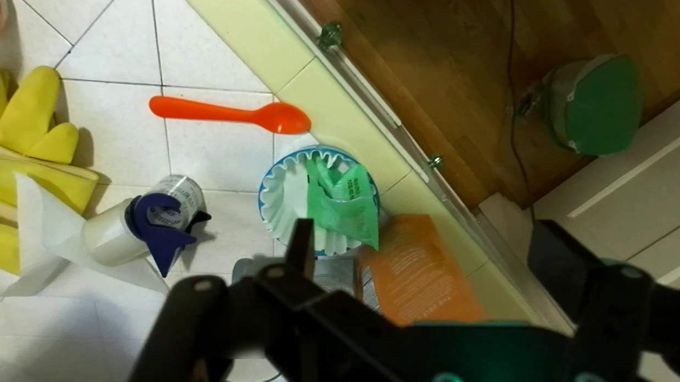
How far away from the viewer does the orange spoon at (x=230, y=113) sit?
40.3 cm
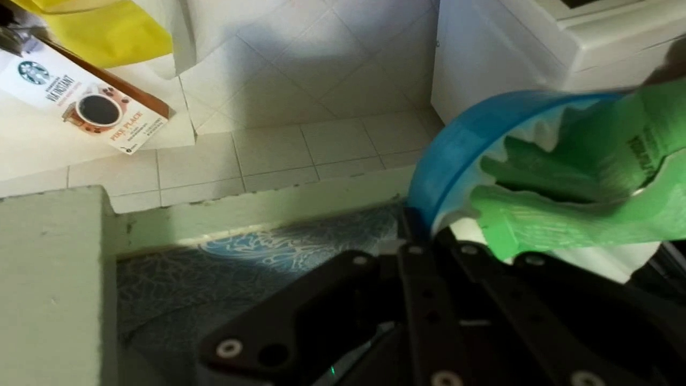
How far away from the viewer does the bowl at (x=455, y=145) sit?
14.6 cm
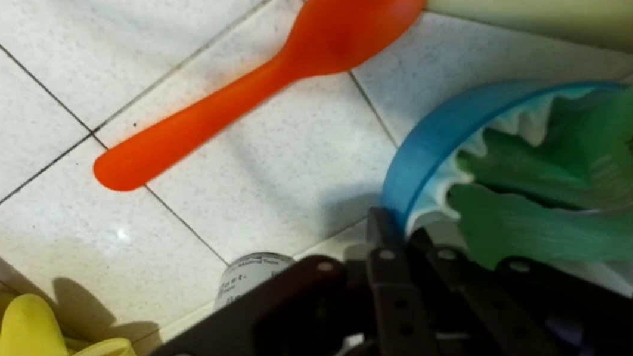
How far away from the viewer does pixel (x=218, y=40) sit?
17.3 cm
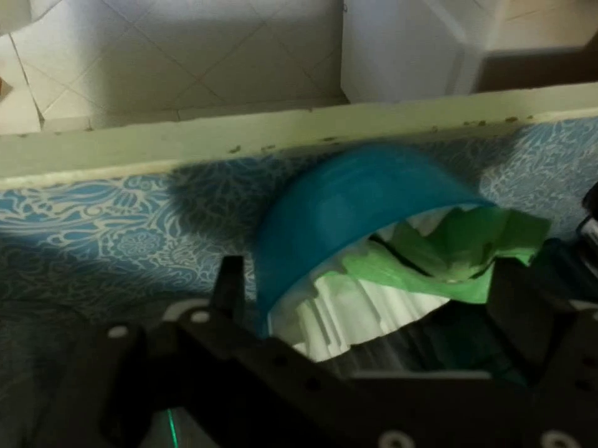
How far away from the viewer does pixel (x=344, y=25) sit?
57.2 cm
